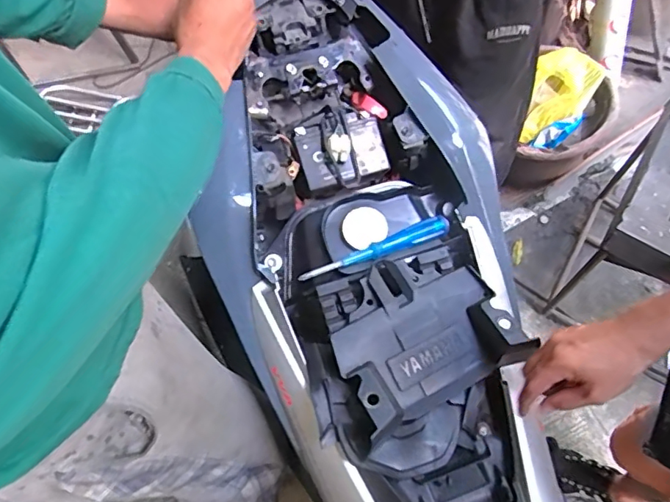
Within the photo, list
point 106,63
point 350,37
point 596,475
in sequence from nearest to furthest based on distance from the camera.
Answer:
point 350,37 → point 596,475 → point 106,63

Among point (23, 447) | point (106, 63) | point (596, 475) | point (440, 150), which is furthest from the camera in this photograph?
point (106, 63)

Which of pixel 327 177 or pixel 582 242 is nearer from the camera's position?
pixel 327 177

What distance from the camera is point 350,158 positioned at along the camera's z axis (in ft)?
2.163

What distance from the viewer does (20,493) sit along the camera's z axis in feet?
1.536

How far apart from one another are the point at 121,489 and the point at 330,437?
0.208 meters

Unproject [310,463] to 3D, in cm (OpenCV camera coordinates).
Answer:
(-2.8, 25.5, 62.2)

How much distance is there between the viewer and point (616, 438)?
899 mm

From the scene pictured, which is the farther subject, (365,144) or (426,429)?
(365,144)

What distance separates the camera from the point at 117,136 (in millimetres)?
365

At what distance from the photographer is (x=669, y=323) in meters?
0.460

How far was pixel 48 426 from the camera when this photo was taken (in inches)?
16.51

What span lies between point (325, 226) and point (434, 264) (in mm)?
143

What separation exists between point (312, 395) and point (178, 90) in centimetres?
33.7

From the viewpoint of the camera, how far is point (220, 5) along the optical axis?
52.5 cm

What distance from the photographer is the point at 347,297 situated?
60.5cm

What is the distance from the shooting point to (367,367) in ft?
1.773

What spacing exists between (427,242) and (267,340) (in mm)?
227

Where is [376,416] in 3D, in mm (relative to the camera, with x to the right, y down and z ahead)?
(42, 165, 511)

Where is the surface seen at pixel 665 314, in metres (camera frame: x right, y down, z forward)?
(0.312, 0.060, 0.464)

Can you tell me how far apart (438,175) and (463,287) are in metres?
0.151

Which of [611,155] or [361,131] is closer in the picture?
[361,131]

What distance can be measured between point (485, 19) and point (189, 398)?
81.8 cm
